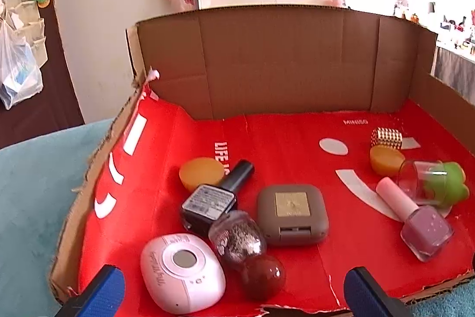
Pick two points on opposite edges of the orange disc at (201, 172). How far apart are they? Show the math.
Real size ≈ 3.8 cm
Edge pixels: (179, 178), (224, 166)
Apparent size = √((224 − 179)² + (178 − 166)²) = 47 px
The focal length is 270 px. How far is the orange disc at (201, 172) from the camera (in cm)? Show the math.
Distance = focal length × real size / apparent size = 270 × 3.8 / 47 = 21.8 cm
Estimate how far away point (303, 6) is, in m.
0.23
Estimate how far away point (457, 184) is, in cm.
17.0
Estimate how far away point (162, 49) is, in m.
0.26
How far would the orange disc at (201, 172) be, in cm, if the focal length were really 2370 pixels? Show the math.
Distance = focal length × real size / apparent size = 2370 × 3.8 / 47 = 191.6 cm
